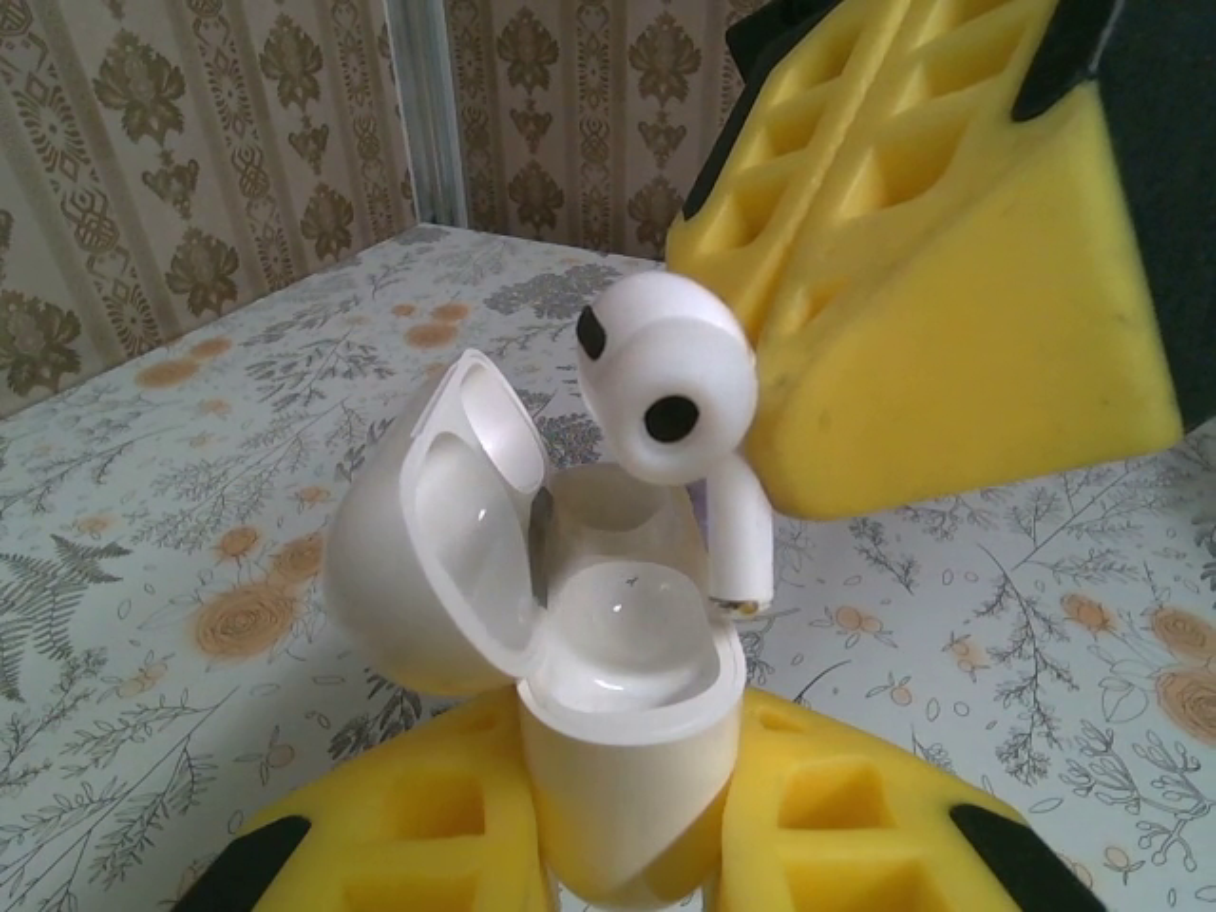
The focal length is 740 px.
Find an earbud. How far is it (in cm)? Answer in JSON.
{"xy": [669, 388], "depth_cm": 5.7}
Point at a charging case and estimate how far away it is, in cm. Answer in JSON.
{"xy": [483, 570], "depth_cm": 6.6}
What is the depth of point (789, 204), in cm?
7.7
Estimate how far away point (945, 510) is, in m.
0.39
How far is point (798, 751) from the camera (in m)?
0.07
